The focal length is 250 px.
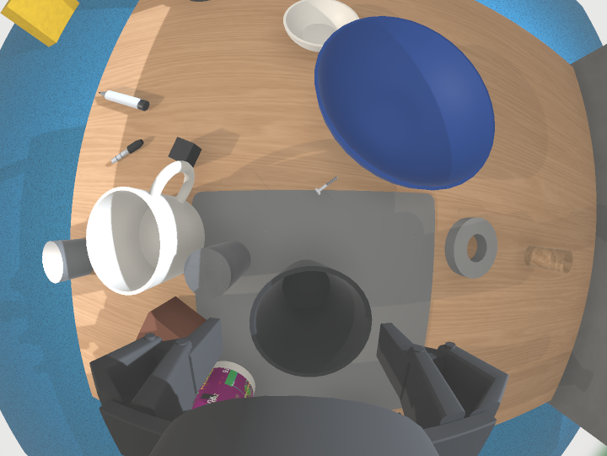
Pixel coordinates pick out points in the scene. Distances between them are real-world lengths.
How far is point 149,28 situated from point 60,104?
171.6cm

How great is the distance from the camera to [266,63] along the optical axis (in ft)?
0.82

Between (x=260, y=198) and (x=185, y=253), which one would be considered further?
(x=260, y=198)

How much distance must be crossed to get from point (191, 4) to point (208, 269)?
14.82 inches

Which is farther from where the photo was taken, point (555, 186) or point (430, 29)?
point (555, 186)

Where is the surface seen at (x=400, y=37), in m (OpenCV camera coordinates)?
(0.102, -0.201, 0.202)

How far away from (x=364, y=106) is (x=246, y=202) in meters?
0.16

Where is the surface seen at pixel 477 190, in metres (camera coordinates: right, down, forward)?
(0.212, -0.046, 0.257)

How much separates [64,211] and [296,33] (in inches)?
63.76

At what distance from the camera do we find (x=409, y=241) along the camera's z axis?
254 millimetres

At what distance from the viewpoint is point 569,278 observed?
26.5cm

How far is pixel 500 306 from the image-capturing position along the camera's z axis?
0.26m

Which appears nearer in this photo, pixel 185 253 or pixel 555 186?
pixel 185 253

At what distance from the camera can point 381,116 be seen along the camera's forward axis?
24.7cm

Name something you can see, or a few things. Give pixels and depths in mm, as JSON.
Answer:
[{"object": "block", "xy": [185, 151], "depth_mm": 228}, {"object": "plug", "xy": [128, 150], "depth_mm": 238}, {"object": "mug", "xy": [136, 233], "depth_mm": 240}, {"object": "bolt", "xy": [324, 186], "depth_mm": 246}, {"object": "cylinder", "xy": [216, 268], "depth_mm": 174}, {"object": "cup", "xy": [310, 320], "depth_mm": 225}]

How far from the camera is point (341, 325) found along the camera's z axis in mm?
188

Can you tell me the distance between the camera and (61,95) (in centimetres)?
100.8

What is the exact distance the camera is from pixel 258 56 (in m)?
0.25
